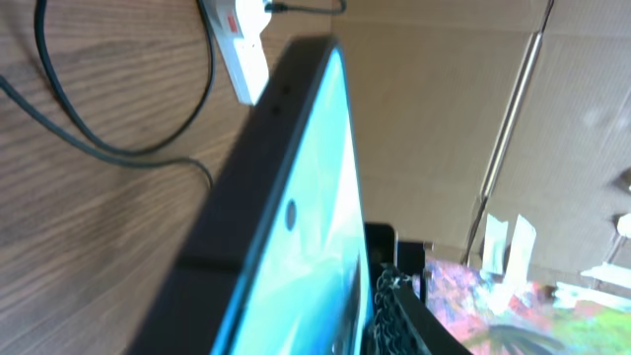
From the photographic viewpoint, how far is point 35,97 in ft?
0.68

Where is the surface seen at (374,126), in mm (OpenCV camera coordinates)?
(151, -135, 841)

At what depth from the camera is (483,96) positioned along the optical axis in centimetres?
73.2

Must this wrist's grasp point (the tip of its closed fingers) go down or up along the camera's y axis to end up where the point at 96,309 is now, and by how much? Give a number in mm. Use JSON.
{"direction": "down", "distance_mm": 84}

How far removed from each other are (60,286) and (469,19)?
31.87 inches

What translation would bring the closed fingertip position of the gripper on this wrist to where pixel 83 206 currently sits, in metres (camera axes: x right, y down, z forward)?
(-0.185, -0.011, 0.158)

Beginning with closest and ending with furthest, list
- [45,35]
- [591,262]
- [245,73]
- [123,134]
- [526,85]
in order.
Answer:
1. [45,35]
2. [123,134]
3. [245,73]
4. [526,85]
5. [591,262]

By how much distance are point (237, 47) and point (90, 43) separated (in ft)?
0.54

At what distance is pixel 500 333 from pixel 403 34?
0.92 m

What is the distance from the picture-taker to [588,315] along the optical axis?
0.86m

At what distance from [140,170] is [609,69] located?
33.75 inches

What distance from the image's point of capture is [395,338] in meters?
0.08

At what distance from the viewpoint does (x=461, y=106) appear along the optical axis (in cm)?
75.5

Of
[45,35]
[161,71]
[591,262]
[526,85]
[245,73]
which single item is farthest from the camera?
[591,262]

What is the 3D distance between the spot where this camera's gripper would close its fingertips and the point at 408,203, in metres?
0.84

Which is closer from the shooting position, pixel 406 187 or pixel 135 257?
pixel 135 257

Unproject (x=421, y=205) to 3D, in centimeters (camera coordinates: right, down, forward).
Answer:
(29.0, 7.6, 88.7)

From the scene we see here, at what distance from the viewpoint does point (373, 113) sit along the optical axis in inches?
32.62

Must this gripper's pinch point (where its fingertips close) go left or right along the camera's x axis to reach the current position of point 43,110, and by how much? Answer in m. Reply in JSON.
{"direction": "left", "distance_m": 0.183}

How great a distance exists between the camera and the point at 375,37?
0.76 meters

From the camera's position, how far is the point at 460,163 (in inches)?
31.74

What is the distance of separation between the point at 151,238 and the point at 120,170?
8.7 centimetres

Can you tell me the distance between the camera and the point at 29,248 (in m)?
0.22

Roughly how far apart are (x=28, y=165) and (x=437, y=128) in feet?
2.53

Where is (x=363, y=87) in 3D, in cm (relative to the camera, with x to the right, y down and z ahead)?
(11.8, -23.0, 81.1)

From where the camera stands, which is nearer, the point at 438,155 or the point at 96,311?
the point at 96,311

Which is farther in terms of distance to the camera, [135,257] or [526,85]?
[526,85]
